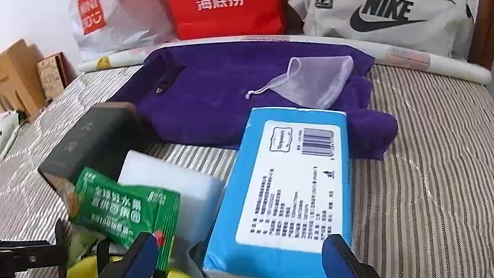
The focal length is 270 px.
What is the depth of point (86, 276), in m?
0.167
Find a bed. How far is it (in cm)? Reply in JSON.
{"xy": [450, 176], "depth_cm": 22.5}
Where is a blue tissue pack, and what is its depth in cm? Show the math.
Location: (277, 193)
Opposite edges: (223, 193), (351, 213)
Size in the image = sqrt((351 - 223)^2 + (213 - 193)^2) = 130 px
Actual size: about 8.7 cm
Distance = focal length * actual size / size in the image = 270 * 8.7 / 130 = 18.1 cm
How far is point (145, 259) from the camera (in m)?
0.096
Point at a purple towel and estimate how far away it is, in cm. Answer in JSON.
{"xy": [226, 90], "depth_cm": 37.2}
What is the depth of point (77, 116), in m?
0.423
